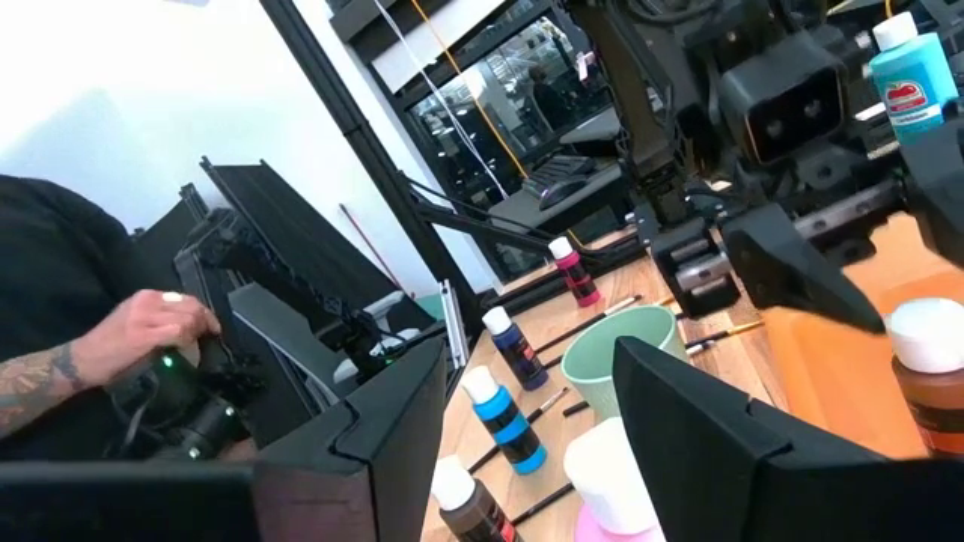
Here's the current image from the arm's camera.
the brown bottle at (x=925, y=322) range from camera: 0.21 meters
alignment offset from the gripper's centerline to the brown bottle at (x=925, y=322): 0.18 meters to the right, then 0.04 meters down
